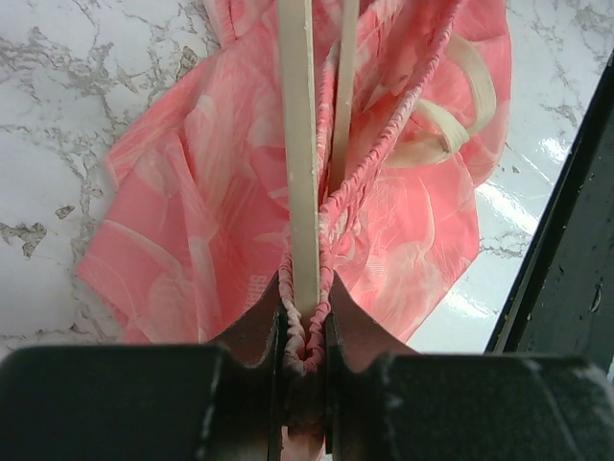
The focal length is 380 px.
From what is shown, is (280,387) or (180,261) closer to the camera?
(280,387)

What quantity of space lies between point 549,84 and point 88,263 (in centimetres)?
38.9

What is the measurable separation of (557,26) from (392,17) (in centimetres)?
23.7

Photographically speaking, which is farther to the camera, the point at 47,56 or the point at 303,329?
the point at 47,56

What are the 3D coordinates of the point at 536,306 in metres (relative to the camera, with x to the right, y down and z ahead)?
(0.195, 0.065, 0.324)

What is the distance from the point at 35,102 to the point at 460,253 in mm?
265

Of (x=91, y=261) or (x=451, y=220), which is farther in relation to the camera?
(x=451, y=220)

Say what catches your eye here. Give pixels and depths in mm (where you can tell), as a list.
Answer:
- hanger [295, 144]
- shorts [192, 202]: 203 mm
- drawstring [486, 88]: 231 mm

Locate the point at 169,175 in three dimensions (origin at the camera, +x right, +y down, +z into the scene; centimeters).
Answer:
(-7.8, -3.1, 20.3)

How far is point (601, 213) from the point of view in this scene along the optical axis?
0.354 meters

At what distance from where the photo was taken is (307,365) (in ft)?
0.301

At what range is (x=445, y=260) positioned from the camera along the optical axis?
0.250 meters

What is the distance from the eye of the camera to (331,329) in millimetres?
90

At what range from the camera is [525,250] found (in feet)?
1.055

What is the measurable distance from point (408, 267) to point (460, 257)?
0.041 m

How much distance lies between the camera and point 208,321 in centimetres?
20.0

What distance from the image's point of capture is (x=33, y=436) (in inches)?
1.18

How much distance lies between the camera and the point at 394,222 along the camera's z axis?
0.241 m
